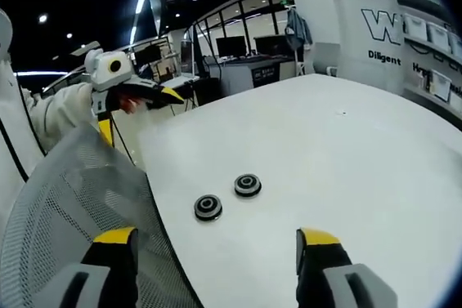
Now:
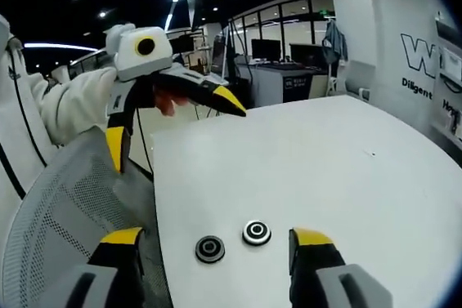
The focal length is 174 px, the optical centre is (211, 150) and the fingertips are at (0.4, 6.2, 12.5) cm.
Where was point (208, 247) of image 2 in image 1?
[206, 204]
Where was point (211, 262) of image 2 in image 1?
[210, 218]
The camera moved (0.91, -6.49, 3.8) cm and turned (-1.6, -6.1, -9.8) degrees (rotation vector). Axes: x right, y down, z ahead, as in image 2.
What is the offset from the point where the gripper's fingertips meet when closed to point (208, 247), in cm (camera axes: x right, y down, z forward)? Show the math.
Match in image 1: (206, 204)
Lens distortion: too large to triangulate
Estimated depth ≈ 22.2 cm
Right of the camera ≈ -0.4 cm
Down from the camera ≈ 13.9 cm
Offset = (right, down, depth) - fingertips = (-0.4, 13.9, 22.2) - (0.4, 6.2, 12.5) = (-0.8, 7.7, 9.7) cm
Between the fingers? no
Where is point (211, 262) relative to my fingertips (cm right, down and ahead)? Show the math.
Match in image 1: (210, 218)
Lens distortion: too large to triangulate
Estimated depth ≈ 20.9 cm
Right of the camera ≈ 0.0 cm
Down from the camera ≈ 15.8 cm
Offset = (right, down, depth) - fingertips = (0.0, 15.8, 20.9) - (0.4, 6.2, 12.5) = (-0.4, 9.6, 8.4) cm
Between the fingers? no
